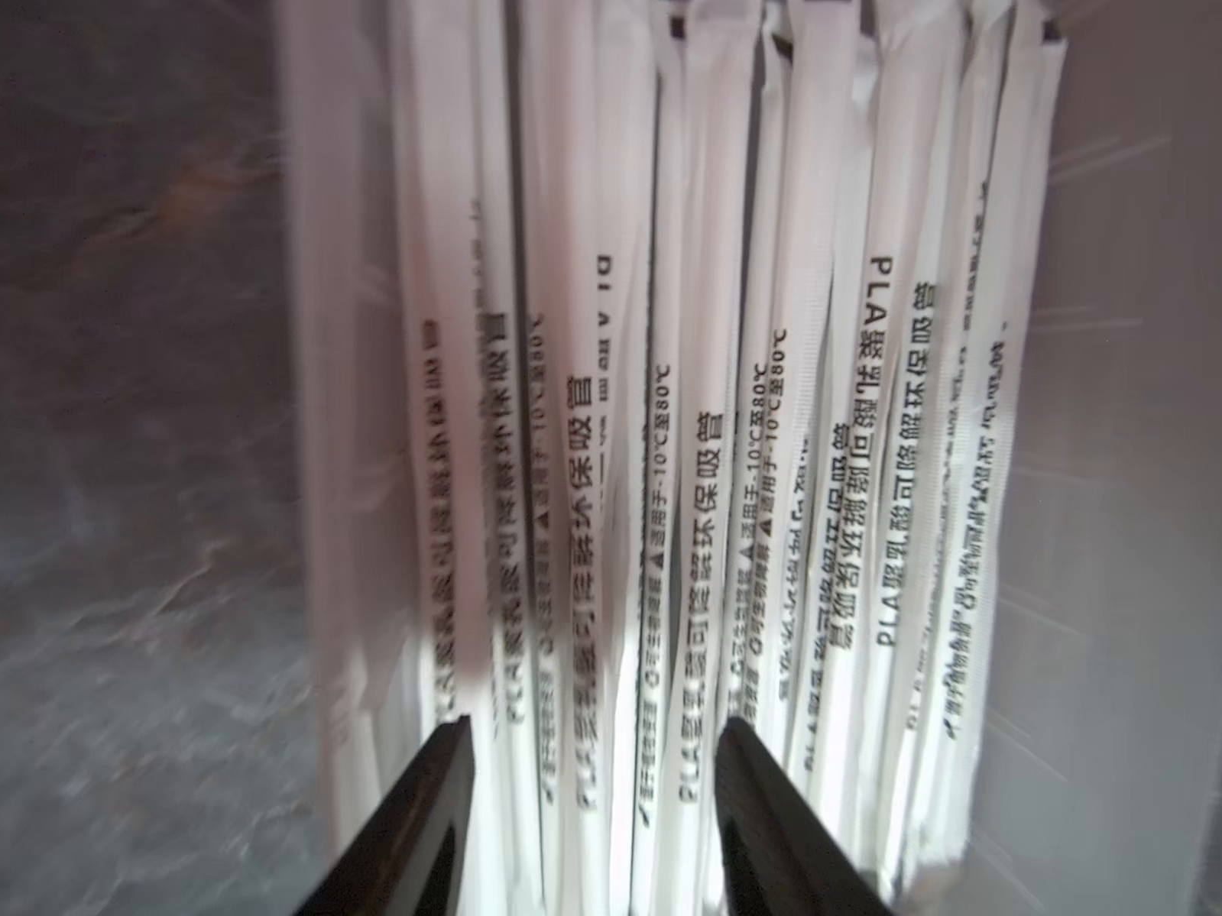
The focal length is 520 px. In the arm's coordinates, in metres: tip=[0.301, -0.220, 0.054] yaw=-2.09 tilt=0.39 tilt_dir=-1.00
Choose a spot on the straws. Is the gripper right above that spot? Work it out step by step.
Straws: at (696, 395)
Spot straight below the gripper: (569, 665)
Gap right in the picture ≈ 0.029 m
Gap up in the picture ≈ 0.059 m
Picture right, in the arm's axes = (cos(yaw), sin(yaw)) = (cos(-2.09), sin(-2.09)) = (-0.496, -0.868)
Picture up, in the arm's axes = (-sin(yaw), cos(yaw)) = (0.868, -0.496)
Move = gap right * picture right + gap up * picture up = 0.029 * (-0.496, -0.868) + 0.059 * (0.868, -0.496) = (0.037, -0.054) m
New position = tip + move = (0.301, -0.220) + (0.037, -0.054) = (0.338, -0.274) m
Distance to move = sqrt(0.037^2 + (-0.054)^2) = 0.065 m
Lined up (within 0.02 m)? 0.065 >= 0.02, so no
